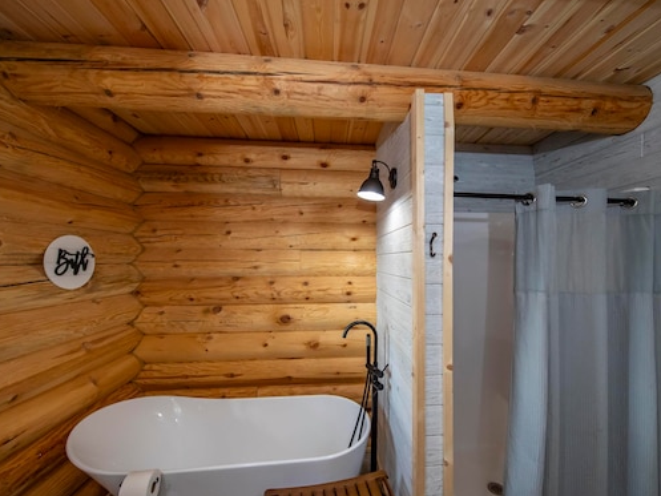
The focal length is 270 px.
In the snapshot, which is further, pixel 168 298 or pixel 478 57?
pixel 168 298

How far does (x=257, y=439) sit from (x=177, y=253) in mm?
1486

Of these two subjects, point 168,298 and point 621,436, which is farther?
point 168,298

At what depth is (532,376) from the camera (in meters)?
1.08

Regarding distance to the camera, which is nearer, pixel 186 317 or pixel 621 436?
pixel 621 436

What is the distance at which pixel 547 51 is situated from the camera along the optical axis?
3.70 feet

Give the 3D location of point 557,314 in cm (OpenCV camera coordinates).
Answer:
(105, 31, 112)

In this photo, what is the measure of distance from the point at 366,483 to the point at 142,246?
219 centimetres

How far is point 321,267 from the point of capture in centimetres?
217

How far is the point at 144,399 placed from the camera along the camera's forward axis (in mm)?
1920

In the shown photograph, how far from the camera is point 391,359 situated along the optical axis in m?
1.51

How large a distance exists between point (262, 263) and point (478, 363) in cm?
176

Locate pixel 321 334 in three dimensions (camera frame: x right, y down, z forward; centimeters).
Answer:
(-5, 70, 216)

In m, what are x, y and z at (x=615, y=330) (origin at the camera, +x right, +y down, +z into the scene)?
(1.38, 0.40, 1.15)

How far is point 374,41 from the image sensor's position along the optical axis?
116 centimetres

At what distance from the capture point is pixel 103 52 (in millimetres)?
1315

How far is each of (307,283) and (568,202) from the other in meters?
1.71

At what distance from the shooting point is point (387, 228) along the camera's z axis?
1.69 metres

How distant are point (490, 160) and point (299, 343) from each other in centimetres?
201

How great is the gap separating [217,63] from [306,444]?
2271 mm

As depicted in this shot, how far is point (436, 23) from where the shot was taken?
1.04 metres
